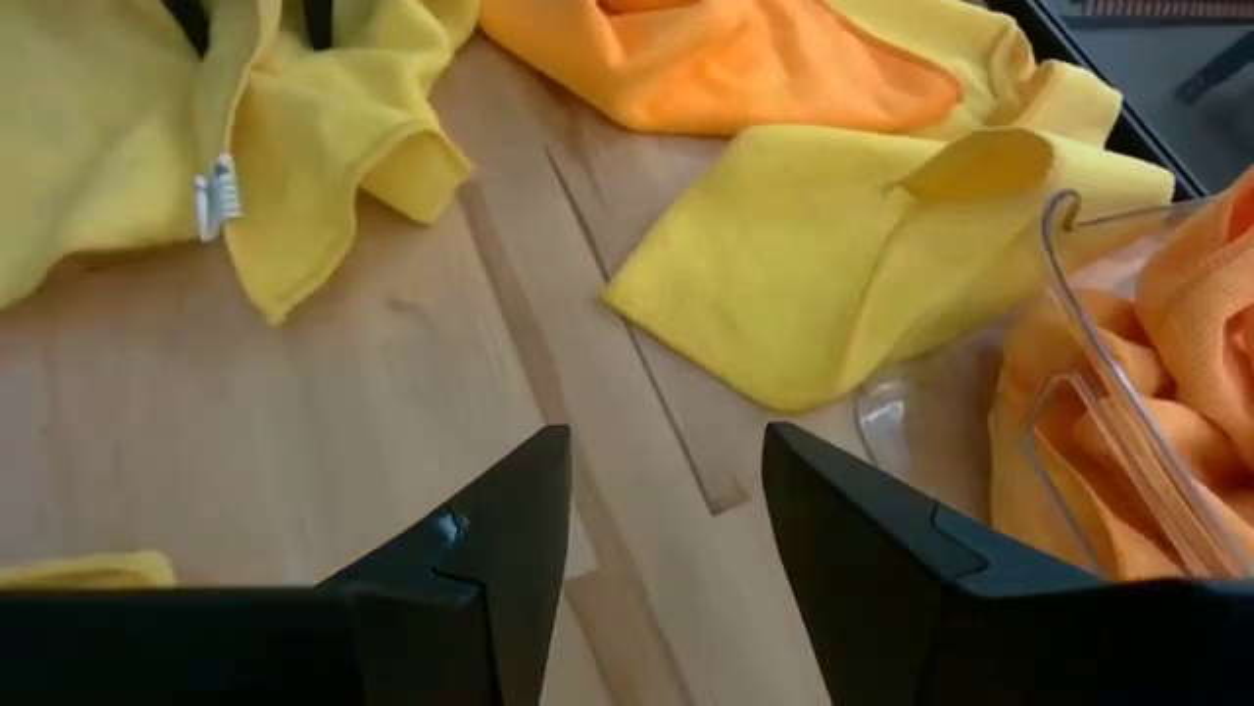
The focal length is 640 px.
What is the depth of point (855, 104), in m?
0.321
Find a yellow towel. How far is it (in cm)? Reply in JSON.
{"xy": [843, 248], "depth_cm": 28.8}
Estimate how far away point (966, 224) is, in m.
0.215
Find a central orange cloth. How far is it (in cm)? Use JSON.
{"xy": [698, 67], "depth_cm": 29.8}
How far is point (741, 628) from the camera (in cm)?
20.7
